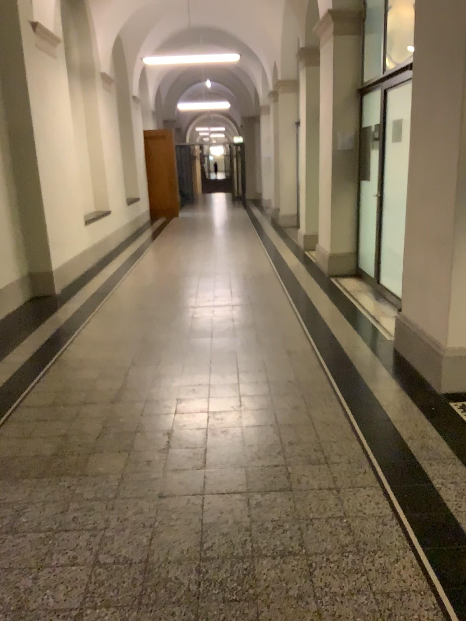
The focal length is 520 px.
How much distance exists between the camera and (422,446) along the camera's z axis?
2656 mm

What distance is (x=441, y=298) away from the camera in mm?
3320

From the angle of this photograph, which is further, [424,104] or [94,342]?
[94,342]

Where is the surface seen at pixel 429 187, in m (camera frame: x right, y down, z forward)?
(1.25, -0.78, 3.33)

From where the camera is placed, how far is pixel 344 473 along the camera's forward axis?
2.48 m

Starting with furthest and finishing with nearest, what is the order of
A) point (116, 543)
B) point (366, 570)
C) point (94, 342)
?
point (94, 342) → point (116, 543) → point (366, 570)

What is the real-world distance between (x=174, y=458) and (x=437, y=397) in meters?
1.62

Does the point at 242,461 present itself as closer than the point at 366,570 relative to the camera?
No

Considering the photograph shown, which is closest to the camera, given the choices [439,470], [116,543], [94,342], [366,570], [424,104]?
[366,570]

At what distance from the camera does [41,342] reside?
14.6 feet

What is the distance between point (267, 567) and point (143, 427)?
1.27 metres

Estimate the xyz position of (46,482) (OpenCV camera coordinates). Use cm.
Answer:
(-90, 83, 249)

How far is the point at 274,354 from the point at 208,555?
7.07 ft

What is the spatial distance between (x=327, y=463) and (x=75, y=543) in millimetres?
1212

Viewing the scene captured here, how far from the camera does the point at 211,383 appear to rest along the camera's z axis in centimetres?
354

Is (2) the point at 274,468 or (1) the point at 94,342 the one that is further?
(1) the point at 94,342

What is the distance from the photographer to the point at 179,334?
4.55m

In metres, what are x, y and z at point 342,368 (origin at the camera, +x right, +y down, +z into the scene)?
(0.77, 0.43, 3.71)

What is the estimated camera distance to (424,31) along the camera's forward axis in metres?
3.03

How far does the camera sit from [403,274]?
362cm

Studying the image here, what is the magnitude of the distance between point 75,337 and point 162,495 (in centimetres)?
258

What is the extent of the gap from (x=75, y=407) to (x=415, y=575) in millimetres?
2183

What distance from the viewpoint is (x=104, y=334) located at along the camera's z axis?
4645mm
